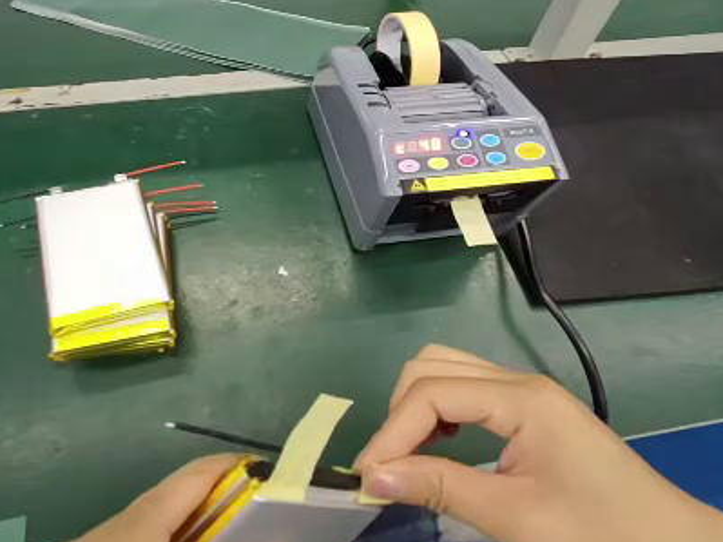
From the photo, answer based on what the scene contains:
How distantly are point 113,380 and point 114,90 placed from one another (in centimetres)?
34.1

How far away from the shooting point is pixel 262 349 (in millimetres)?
393

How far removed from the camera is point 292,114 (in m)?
0.494

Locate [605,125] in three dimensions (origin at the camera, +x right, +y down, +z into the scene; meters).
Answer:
(0.226, -0.176, 0.523)

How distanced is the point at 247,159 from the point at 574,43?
37.6 centimetres

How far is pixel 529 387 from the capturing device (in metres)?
0.231

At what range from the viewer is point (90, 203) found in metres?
0.349

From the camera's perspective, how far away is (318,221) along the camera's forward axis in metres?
0.438

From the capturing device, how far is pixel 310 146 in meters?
0.480

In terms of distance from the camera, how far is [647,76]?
57.7 centimetres

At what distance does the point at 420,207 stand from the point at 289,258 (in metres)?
0.119

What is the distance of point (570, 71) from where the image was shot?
57.7 cm

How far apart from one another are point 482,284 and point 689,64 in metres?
0.439

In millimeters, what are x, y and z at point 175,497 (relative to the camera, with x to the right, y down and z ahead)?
(-57, 86, 200)

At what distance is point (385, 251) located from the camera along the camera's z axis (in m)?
0.435

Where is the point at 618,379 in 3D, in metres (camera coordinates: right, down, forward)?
(0.157, 0.082, 0.415)

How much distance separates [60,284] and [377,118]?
22.2 cm
